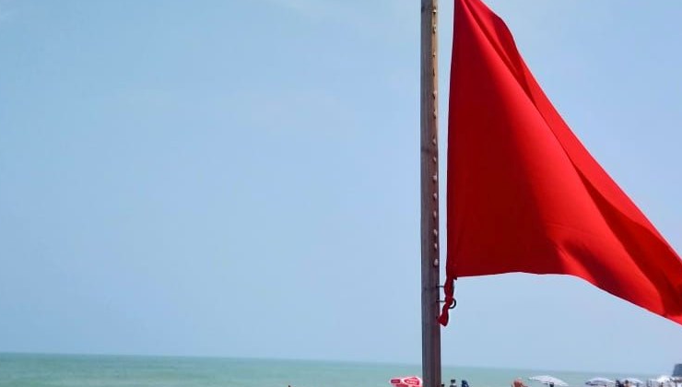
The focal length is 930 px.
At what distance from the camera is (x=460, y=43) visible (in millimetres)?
4709

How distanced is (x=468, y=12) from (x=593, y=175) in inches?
39.7

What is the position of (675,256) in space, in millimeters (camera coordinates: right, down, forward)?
(1511, 285, 4349)

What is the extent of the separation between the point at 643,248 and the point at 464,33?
1.34m

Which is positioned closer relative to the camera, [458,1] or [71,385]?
[458,1]

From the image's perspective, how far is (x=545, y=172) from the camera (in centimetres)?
437

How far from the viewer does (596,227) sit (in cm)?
433

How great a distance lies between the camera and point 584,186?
453cm

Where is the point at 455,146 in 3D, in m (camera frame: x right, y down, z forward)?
(0.56, -0.23, 4.62)

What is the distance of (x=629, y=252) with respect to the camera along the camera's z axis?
442cm

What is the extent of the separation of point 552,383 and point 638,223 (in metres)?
59.0

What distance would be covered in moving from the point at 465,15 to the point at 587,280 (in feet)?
4.74

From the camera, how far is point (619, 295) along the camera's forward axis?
164 inches

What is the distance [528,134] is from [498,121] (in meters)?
0.16

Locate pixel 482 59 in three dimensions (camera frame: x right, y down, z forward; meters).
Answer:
(0.69, -0.66, 4.62)

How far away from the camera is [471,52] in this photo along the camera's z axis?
4662 millimetres

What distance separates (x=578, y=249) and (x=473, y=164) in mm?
639

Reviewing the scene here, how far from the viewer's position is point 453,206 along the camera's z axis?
4540mm

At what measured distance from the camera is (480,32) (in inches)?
184
